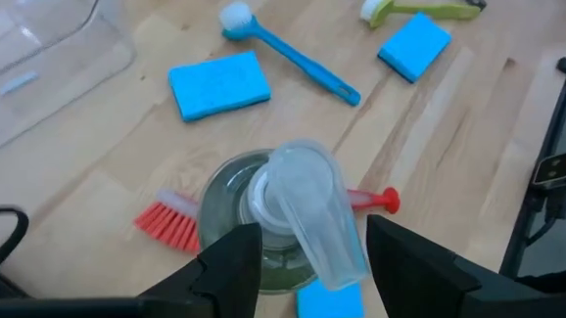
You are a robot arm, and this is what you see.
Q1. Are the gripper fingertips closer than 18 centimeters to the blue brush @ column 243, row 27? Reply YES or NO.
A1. NO

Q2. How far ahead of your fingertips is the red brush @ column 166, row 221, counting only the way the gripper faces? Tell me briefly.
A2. 15.1 centimeters.

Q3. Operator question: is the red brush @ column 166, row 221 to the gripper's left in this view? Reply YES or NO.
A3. YES

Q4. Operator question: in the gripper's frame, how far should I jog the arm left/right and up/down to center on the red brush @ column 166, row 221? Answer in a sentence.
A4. Move 11.2 centimeters left and 8.2 centimeters down.

